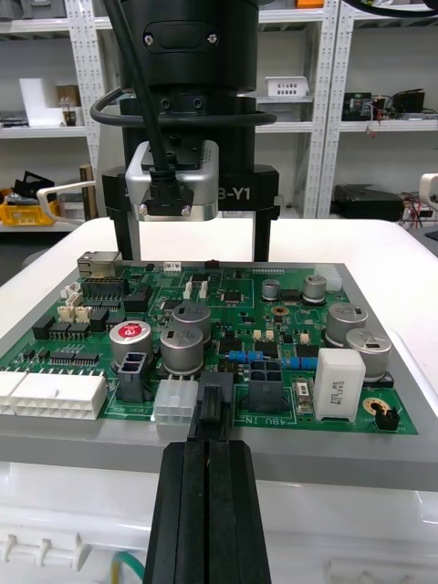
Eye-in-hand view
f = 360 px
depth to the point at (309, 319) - 19.6 centimetres
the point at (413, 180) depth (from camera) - 272.3 centimetres
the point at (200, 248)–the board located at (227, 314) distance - 50.1 centimetres
